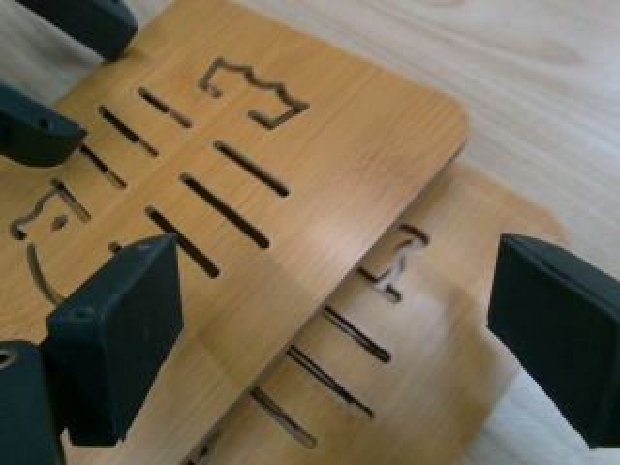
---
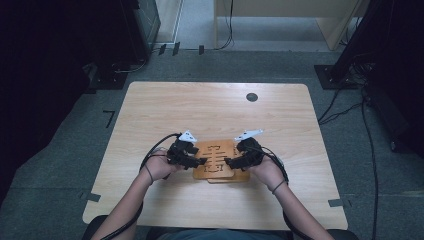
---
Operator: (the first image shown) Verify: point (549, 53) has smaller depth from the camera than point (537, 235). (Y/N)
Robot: N
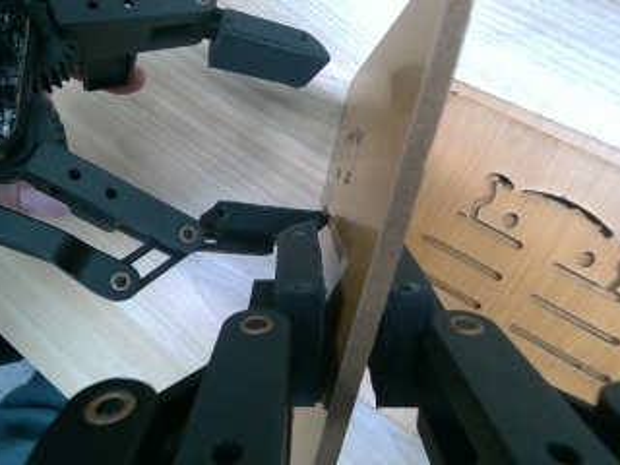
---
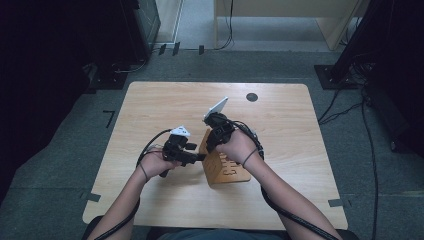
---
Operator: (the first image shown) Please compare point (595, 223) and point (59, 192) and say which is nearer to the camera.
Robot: point (595, 223)
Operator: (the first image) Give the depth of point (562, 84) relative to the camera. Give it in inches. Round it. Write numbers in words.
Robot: six inches
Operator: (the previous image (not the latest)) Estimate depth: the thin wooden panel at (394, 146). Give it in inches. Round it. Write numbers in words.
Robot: three inches
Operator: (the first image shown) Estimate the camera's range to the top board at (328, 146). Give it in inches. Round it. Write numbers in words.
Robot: five inches
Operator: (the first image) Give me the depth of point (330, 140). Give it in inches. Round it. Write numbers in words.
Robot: five inches
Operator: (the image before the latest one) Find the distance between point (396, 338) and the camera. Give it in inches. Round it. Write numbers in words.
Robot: three inches
